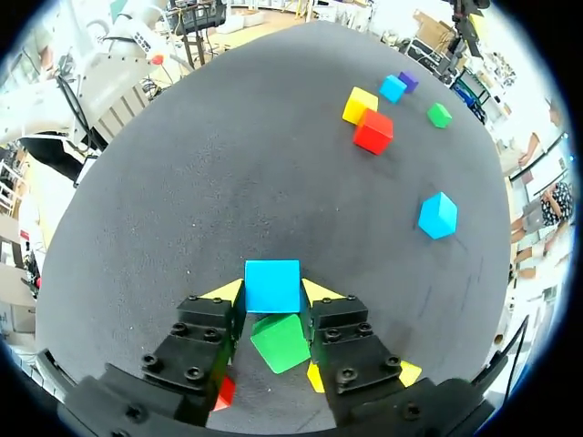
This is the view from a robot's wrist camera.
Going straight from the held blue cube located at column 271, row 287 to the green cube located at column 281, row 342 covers 3 cm.
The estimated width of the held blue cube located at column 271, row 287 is 3 cm.
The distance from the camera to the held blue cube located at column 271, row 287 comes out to 10 cm.
